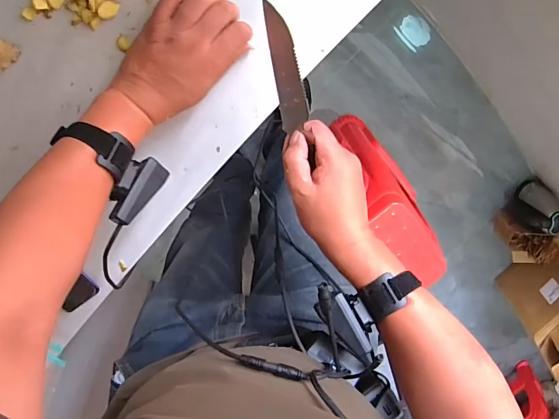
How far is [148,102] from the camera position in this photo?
373 millimetres

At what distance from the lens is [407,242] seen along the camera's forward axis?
0.968 metres

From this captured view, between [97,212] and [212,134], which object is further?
[212,134]

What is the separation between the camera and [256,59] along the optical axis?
0.425 m

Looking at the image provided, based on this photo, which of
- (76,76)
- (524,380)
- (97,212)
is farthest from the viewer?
(524,380)

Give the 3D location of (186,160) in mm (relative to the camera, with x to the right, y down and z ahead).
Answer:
(-104, -57, 470)

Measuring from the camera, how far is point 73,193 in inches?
12.30

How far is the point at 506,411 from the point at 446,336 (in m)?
0.093

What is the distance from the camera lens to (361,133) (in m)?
1.254

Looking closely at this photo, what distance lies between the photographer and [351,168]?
406mm

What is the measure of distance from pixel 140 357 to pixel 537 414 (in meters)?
2.274

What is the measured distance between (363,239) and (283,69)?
0.176 m

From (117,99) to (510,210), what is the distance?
62.80 inches

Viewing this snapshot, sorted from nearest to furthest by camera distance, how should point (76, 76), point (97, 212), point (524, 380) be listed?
point (97, 212), point (76, 76), point (524, 380)

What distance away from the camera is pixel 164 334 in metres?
0.545

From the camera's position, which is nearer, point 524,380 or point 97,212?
point 97,212

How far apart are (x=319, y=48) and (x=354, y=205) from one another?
0.557 ft

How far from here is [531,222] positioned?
1.367m

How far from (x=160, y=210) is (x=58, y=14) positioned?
0.265 m

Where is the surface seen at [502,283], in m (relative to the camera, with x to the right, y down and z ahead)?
(0.997, 0.291, 1.656)

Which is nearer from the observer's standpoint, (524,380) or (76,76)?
(76,76)

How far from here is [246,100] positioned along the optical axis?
44.2cm

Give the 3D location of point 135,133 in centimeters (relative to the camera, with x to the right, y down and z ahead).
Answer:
(-13.1, -7.3, 37.2)
